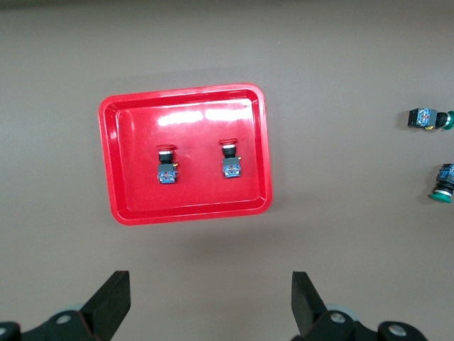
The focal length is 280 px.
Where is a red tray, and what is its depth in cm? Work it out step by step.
Pixel: (189, 118)
Endpoints: (105, 162), (267, 146)
Span in the image = sqrt((267 - 105)**2 + (162 - 146)**2) = 163 px
Real span ~ 32.8 cm
Distance = focal length * real span / span in the image = 280 * 32.8 / 163 = 56.3 cm
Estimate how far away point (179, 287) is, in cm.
60.7
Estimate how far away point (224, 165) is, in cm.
55.0
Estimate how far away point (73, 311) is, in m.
0.111
